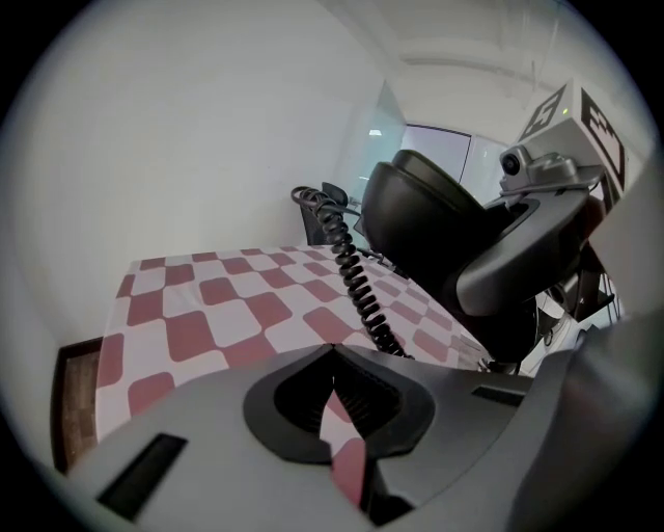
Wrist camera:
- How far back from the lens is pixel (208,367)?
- 14.2 centimetres.
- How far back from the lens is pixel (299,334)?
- 23.7 centimetres.
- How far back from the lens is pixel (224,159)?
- 63.3 centimetres.
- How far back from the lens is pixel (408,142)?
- 182.7 centimetres.
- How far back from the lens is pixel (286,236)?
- 118.1 centimetres.
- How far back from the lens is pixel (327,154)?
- 107.7 centimetres.
